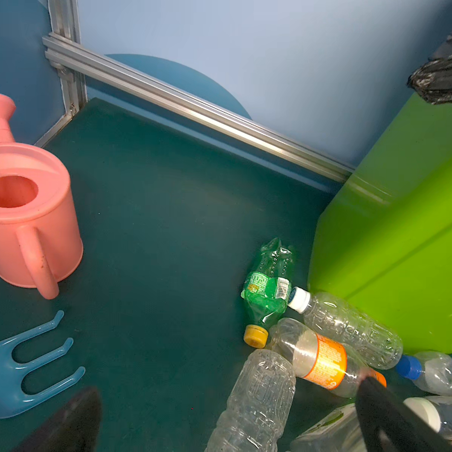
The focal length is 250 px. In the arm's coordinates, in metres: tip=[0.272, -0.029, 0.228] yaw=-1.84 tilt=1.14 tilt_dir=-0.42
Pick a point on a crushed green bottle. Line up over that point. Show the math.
Crushed green bottle: at (265, 292)
Going straight down, the gripper lands at: (151, 434)
Offset right in the image ≈ 0.127 m
Offset up in the image ≈ 0.152 m
Image right, in the arm's axes = (cos(yaw), sin(yaw)) = (cos(-1.84), sin(-1.84)) = (-0.266, -0.964)
Image up, in the arm's axes = (-sin(yaw), cos(yaw)) = (0.964, -0.266)
Move = offset right × image right + offset up × image up = 0.127 × (-0.266, -0.964) + 0.152 × (0.964, -0.266) = (0.113, -0.163) m
Target = tip + move = (0.272, -0.029) + (0.113, -0.163) = (0.385, -0.192) m
Distance to move = √(0.113² + (-0.163)²) = 0.198 m
Already lined up (within 0.02 m)? 0.198 ≥ 0.02, so no
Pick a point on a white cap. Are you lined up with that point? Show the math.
White cap: at (421, 405)
Going straight down, the gripper lands at: (151, 434)
Offset right in the image ≈ 0.325 m
Offset up in the image ≈ 0.028 m
Image right, in the arm's axes = (cos(yaw), sin(yaw)) = (cos(-1.84), sin(-1.84)) = (-0.266, -0.964)
Image up, in the arm's axes = (-sin(yaw), cos(yaw)) = (0.964, -0.266)
Move = offset right × image right + offset up × image up = 0.325 × (-0.266, -0.964) + 0.028 × (0.964, -0.266) = (-0.059, -0.321) m
Target = tip + move = (0.272, -0.029) + (-0.059, -0.321) = (0.213, -0.350) m
Distance to move = √((-0.059)² + (-0.321)²) = 0.326 m
Lined up (within 0.02 m)? 0.326 ≥ 0.02, so no
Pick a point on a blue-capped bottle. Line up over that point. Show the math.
Blue-capped bottle: at (444, 375)
Going straight down, the gripper lands at: (151, 434)
Offset right in the image ≈ 0.395 m
Offset up in the image ≈ 0.066 m
Image right, in the arm's axes = (cos(yaw), sin(yaw)) = (cos(-1.84), sin(-1.84)) = (-0.266, -0.964)
Image up, in the arm's axes = (-sin(yaw), cos(yaw)) = (0.964, -0.266)
Move = offset right × image right + offset up × image up = 0.395 × (-0.266, -0.964) + 0.066 × (0.964, -0.266) = (-0.041, -0.398) m
Target = tip + move = (0.272, -0.029) + (-0.041, -0.398) = (0.231, -0.427) m
Distance to move = √((-0.041)² + (-0.398)²) = 0.400 m
Already lined up (within 0.02 m)? 0.400 ≥ 0.02, so no
